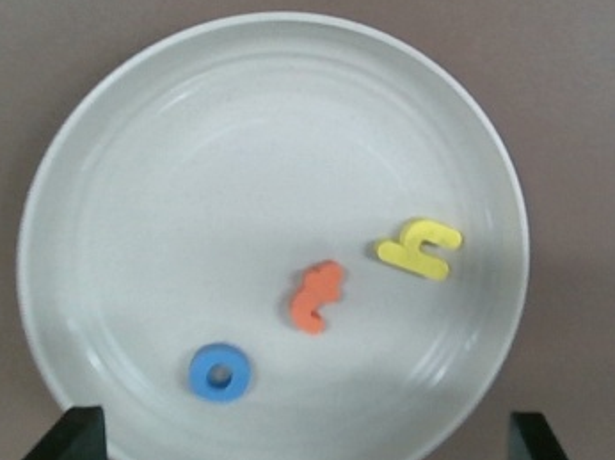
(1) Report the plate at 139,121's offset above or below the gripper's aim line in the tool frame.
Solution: up 69 millimeters
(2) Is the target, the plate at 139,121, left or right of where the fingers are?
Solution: left
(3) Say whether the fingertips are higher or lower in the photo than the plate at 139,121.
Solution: lower
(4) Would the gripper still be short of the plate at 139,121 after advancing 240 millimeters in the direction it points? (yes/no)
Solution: no
